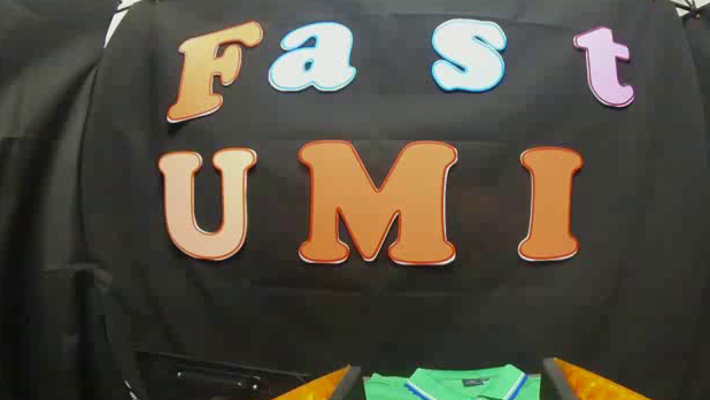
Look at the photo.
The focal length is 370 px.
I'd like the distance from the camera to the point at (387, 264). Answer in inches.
The point at (387, 264) sits about 33.4 inches away.
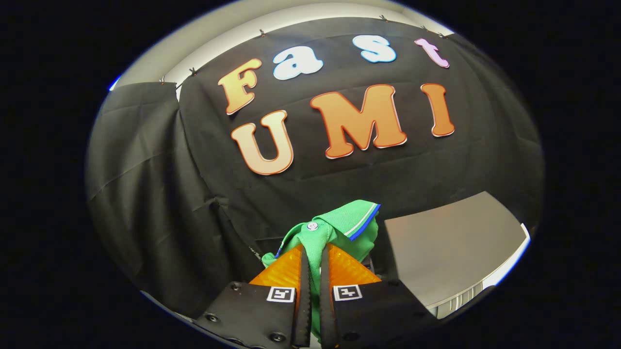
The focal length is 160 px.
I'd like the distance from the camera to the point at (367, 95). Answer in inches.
The point at (367, 95) sits about 19.5 inches away.
